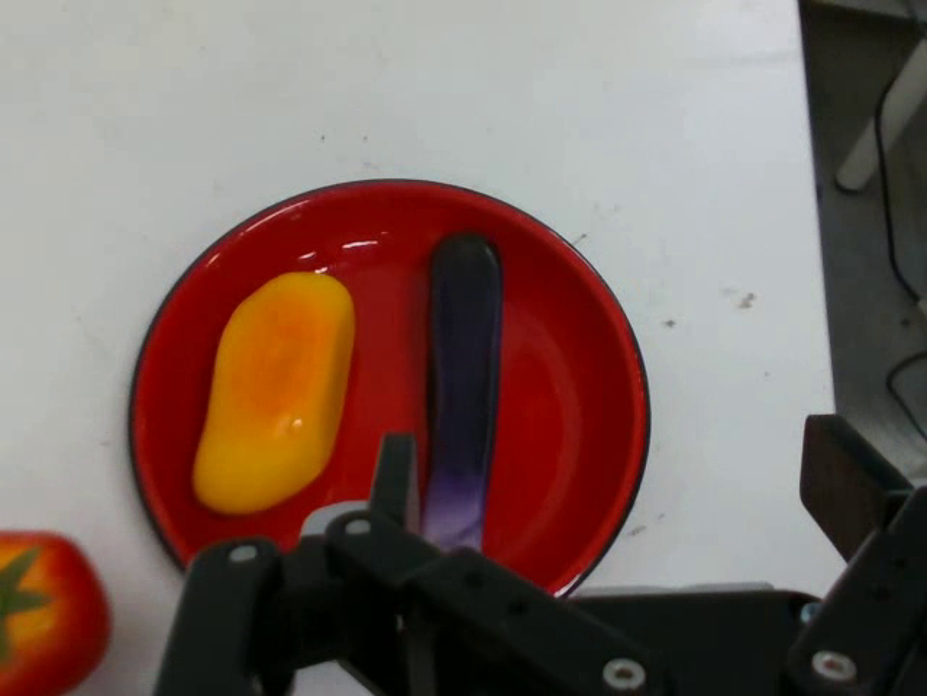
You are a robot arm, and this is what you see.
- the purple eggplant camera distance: 0.416 m
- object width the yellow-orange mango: 0.061 m
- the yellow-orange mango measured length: 0.118 m
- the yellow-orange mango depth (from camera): 0.393 m
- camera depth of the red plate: 0.458 m
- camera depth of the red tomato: 0.339 m
